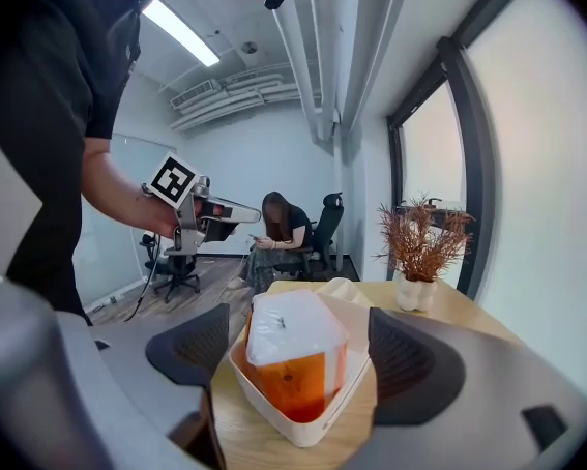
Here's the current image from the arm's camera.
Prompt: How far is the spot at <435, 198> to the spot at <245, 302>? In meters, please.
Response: 1.946 m

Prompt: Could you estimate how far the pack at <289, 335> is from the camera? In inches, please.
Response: 3.9 in

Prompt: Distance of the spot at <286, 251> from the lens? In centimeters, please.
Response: 141.2 cm

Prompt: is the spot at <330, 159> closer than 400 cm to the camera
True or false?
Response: true

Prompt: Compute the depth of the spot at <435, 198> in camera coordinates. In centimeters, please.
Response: 76.0 cm

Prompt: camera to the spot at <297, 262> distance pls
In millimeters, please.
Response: 1447 mm

